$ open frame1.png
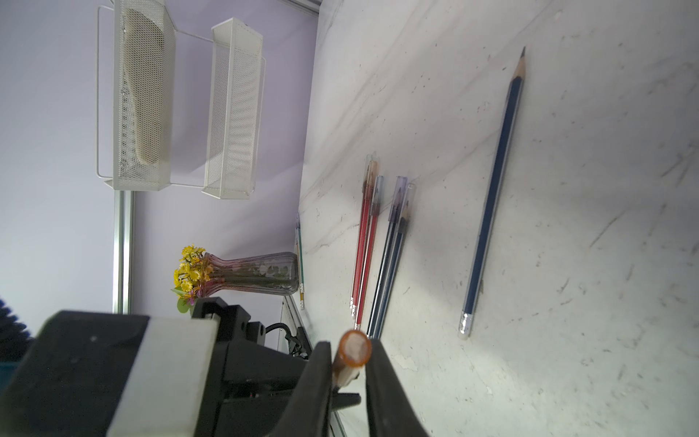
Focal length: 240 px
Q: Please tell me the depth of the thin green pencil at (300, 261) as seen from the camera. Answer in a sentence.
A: The thin green pencil at (300, 261) lies at roughly 24.1 inches from the camera.
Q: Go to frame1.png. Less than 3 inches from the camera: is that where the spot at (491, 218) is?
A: no
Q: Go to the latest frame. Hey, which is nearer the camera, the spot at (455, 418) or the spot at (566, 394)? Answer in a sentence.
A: In the depth comparison of the spot at (455, 418) and the spot at (566, 394), the closer one is the spot at (566, 394).
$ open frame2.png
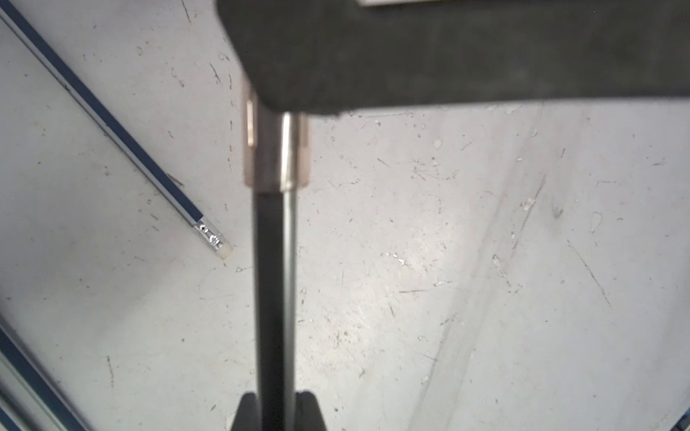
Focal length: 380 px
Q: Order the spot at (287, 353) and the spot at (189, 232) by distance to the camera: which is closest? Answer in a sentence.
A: Between the spot at (287, 353) and the spot at (189, 232), the one that comes first in depth is the spot at (287, 353).
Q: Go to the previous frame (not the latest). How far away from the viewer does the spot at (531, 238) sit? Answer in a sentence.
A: Relative to the camera, the spot at (531, 238) sits at a depth of 5.8 inches.
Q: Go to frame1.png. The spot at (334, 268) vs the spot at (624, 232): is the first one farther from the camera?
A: yes
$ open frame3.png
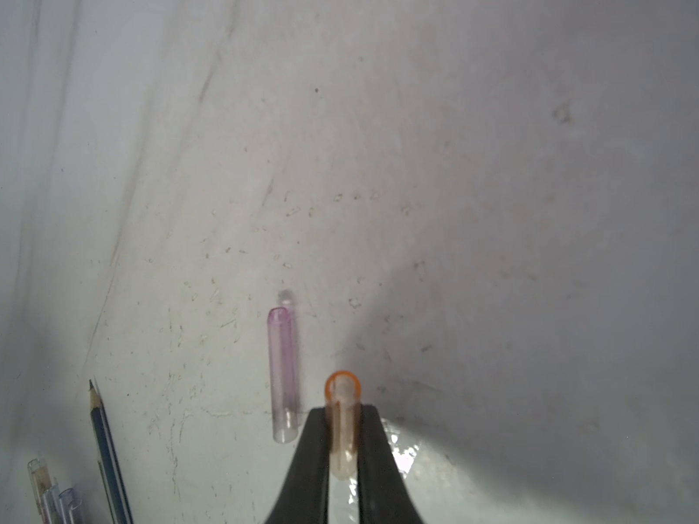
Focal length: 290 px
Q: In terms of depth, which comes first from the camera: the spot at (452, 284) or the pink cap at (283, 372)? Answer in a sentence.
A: Of the spot at (452, 284) and the pink cap at (283, 372), the camera is closer to the spot at (452, 284).
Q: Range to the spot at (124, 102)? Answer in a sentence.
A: The depth of the spot at (124, 102) is 5.9 inches.
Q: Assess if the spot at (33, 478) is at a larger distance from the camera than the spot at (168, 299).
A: yes
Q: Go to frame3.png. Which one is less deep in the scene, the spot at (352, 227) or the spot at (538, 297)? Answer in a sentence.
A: Between the spot at (352, 227) and the spot at (538, 297), the one closer to the camera is the spot at (538, 297).
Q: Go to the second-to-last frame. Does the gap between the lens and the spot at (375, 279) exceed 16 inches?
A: no
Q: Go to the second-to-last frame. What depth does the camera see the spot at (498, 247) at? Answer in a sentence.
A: The image puts the spot at (498, 247) at a depth of 8.3 inches.
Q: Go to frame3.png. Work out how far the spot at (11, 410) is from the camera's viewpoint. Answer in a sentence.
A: The spot at (11, 410) has a depth from the camera of 12.6 inches.
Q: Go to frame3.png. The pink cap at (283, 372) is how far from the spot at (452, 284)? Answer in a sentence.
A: Between the spot at (452, 284) and the pink cap at (283, 372), the distance is 2.8 inches.
